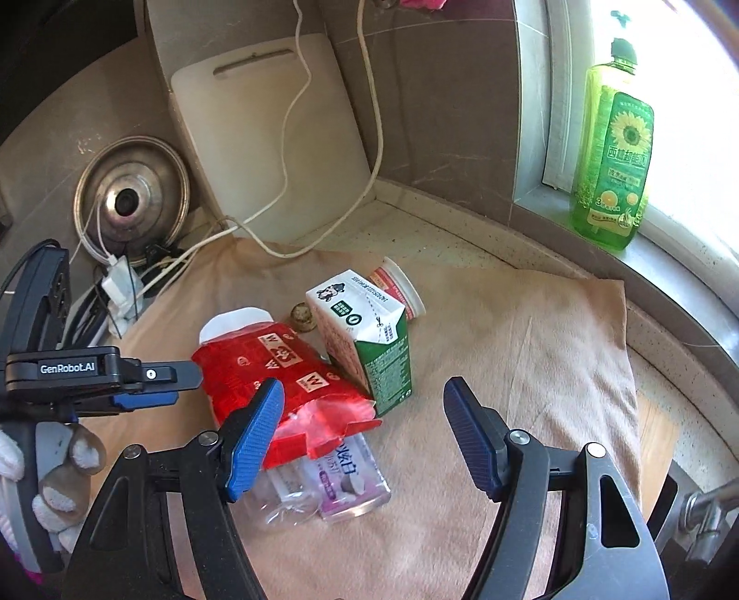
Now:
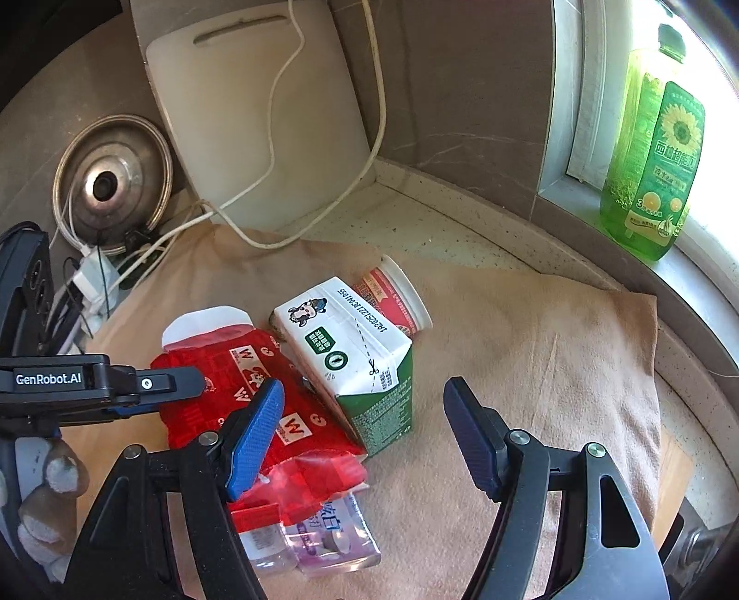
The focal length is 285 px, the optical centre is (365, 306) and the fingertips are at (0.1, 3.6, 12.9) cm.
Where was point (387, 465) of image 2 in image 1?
[393, 422]
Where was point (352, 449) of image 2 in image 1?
[363, 396]
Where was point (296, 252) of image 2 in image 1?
[309, 260]
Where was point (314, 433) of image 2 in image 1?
[331, 384]
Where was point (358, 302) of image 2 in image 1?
[367, 285]
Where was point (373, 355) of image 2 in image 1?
[379, 314]
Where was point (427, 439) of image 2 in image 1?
[425, 399]
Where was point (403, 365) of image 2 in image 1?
[400, 324]
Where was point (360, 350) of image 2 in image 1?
[370, 312]
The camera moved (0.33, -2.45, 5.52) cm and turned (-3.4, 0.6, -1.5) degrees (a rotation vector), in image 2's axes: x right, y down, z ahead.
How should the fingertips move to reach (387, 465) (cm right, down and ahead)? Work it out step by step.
Same point in image 1: (393, 422)
Lens distortion: too large to triangulate
Estimated depth: about 17.1 cm
Right of the camera: about 1.5 cm
Down from the camera: about 10.8 cm
Offset = (right, down, depth) - fingertips = (1.5, 10.8, 17.1) - (0.1, 3.6, 12.9) = (1.4, 7.2, 4.2) cm
Is that point where the fingertips would close? no
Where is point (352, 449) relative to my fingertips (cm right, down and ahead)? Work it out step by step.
Same point in image 1: (363, 396)
Lens distortion: too large to triangulate
Estimated depth: about 13.7 cm
Right of the camera: about -0.7 cm
Down from the camera: about 7.5 cm
Offset = (right, down, depth) - fingertips = (-0.7, 7.5, 13.7) - (0.1, 3.6, 12.9) = (-0.8, 3.9, 0.8) cm
Is that point where the fingertips would close? no
